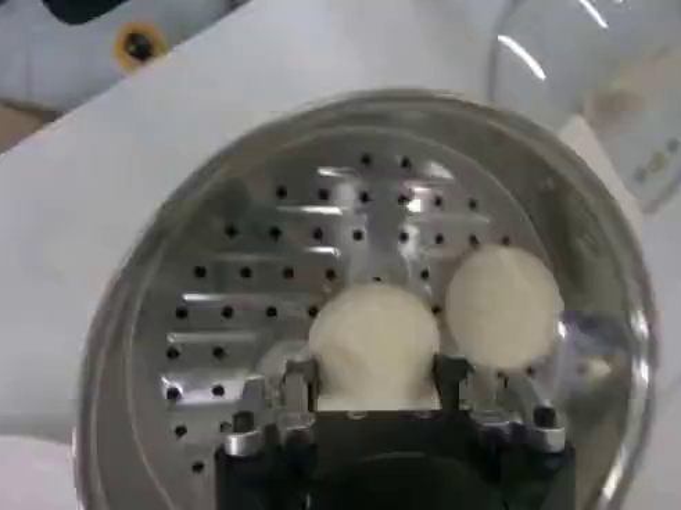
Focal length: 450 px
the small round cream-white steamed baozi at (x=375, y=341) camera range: 18.0 centimeters
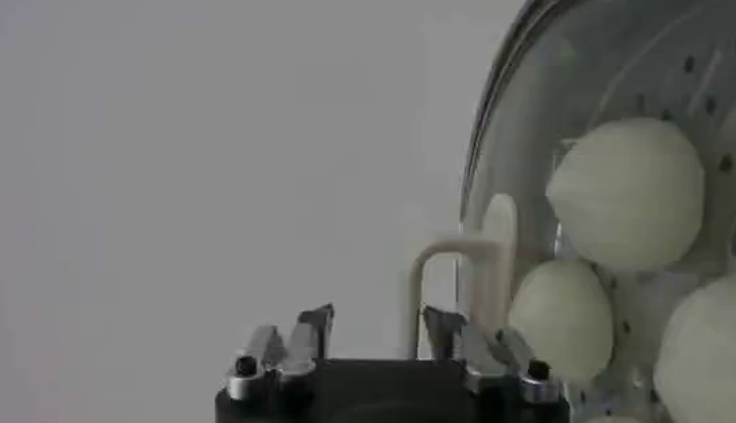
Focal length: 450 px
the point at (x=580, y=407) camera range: 28.9 centimeters
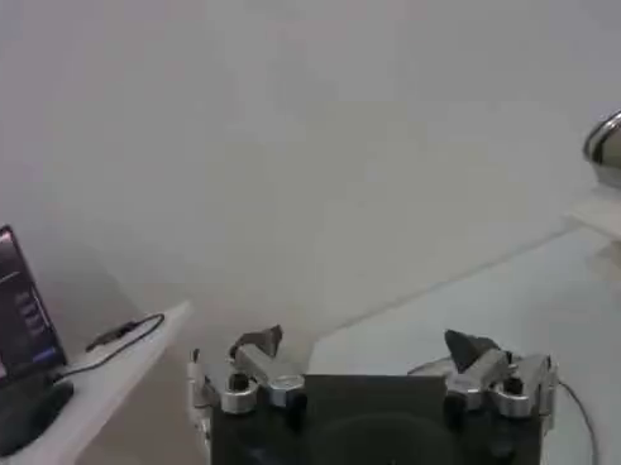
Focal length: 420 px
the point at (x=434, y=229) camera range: 71.5 centimeters
